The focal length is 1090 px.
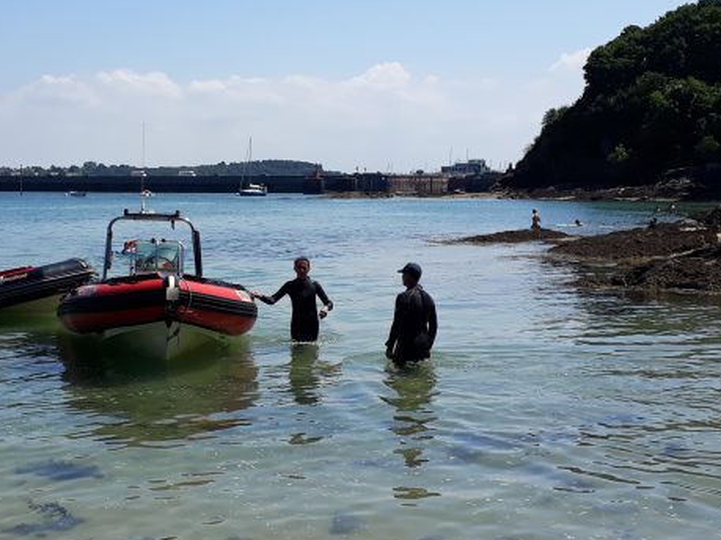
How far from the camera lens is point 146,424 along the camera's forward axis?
11.8m

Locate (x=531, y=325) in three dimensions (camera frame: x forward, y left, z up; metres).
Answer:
(20.46, -3.08, -1.03)

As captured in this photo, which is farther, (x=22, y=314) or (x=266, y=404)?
(x=22, y=314)

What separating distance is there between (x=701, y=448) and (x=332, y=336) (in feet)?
29.6

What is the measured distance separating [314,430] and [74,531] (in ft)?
12.9

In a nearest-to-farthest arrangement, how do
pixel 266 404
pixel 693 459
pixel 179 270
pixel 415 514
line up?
pixel 415 514 → pixel 693 459 → pixel 266 404 → pixel 179 270

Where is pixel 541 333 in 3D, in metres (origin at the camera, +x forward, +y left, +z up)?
(19.40, -3.08, -1.11)

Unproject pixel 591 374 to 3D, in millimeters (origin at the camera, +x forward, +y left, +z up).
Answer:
(15152, -3069, -1416)

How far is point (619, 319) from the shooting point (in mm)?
21303

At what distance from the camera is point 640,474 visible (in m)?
9.76

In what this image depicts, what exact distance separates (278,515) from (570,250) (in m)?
32.7

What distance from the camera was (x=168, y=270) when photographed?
16.6m

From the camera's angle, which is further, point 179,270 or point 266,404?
point 179,270

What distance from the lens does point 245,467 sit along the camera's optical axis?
32.4 feet

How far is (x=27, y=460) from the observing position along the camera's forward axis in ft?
32.9

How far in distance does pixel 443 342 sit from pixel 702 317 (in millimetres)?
5922

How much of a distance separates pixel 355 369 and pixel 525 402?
2.92 m

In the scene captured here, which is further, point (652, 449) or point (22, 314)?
point (22, 314)

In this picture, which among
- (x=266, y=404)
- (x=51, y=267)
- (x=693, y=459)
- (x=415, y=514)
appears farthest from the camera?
(x=51, y=267)

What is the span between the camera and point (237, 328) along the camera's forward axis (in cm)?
1634

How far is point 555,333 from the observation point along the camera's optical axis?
63.5 ft

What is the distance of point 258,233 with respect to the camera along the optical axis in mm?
66638

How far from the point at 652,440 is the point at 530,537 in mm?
3657
